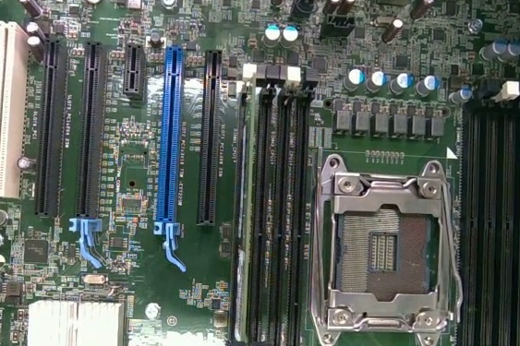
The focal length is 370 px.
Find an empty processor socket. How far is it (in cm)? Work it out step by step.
Position in the image: (385, 250)
Opposite edges: (384, 331), (387, 175)
Apparent size = sqrt((387 - 384)**2 + (331 - 175)**2) = 156 px
Real size ~ 8.4 cm
Distance = focal length * real size / apparent size = 370 * 8.4 / 156 = 19.9 cm
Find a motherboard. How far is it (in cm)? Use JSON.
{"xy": [140, 167], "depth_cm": 19.3}
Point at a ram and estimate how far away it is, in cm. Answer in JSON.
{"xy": [241, 215], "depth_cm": 19.4}
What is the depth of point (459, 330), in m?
0.198
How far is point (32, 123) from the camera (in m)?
0.191
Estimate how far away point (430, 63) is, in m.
0.203
